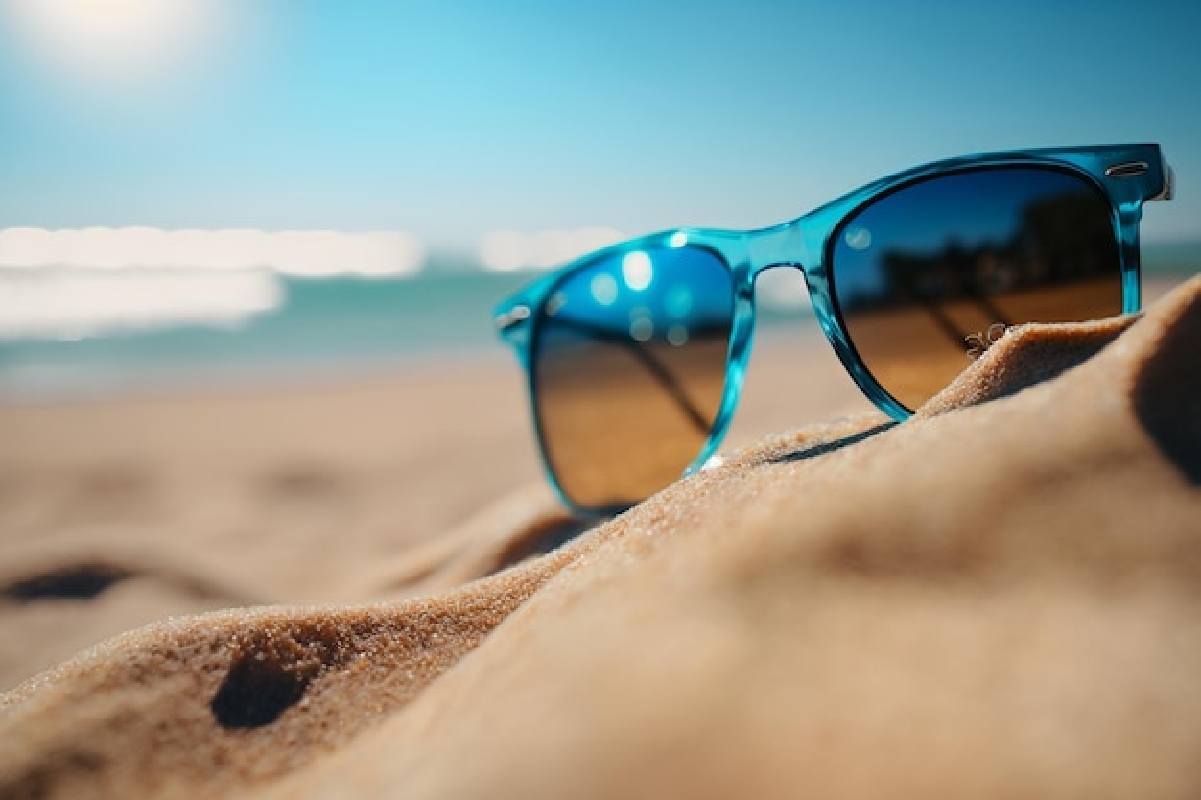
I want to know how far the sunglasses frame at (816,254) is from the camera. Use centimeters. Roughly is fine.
22
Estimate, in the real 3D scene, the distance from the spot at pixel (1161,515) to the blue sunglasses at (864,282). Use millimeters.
111
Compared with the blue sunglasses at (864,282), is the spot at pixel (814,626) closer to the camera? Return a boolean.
true
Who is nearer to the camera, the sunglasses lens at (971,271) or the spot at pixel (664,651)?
spot at pixel (664,651)
